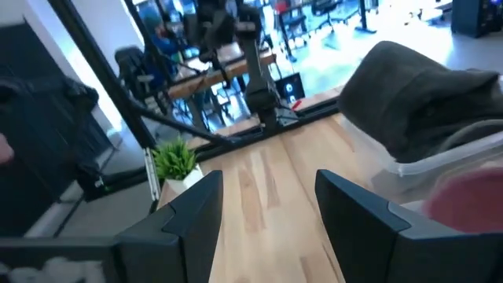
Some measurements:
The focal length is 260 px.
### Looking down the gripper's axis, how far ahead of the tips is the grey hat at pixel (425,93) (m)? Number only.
0.273

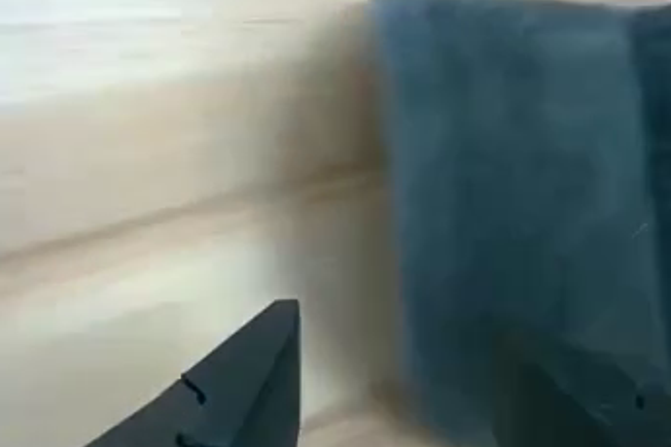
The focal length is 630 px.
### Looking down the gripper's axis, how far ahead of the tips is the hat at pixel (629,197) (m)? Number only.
0.084

